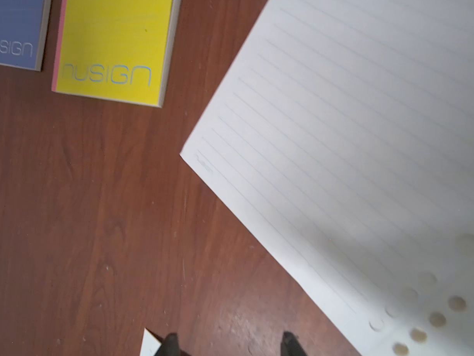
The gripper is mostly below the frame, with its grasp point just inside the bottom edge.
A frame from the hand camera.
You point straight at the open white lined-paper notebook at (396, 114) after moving 7.0 centimeters to the right and 6.9 centimeters up.
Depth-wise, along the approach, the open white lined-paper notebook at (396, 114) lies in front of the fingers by 5.7 centimeters.
